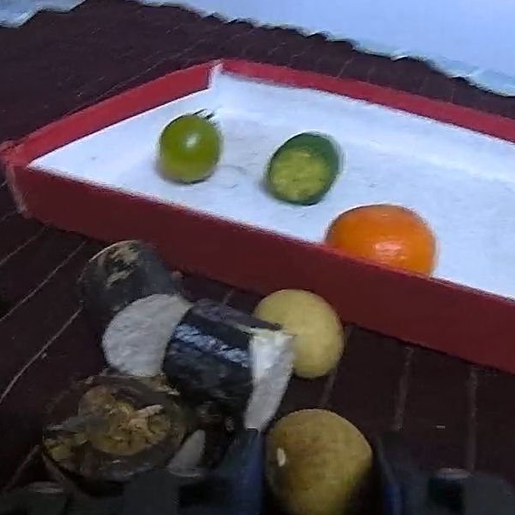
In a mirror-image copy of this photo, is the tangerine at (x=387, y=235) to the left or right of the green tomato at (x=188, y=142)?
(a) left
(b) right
(a)

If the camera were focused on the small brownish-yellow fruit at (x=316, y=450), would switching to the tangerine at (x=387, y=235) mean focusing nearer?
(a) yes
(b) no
(b)

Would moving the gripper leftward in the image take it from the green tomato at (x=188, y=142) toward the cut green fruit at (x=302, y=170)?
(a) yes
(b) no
(b)

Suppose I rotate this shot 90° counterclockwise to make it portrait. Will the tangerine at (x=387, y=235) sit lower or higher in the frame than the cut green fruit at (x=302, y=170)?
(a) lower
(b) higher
(b)

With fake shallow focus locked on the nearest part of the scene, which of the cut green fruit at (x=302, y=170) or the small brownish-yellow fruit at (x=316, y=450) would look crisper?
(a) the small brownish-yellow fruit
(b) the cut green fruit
(a)

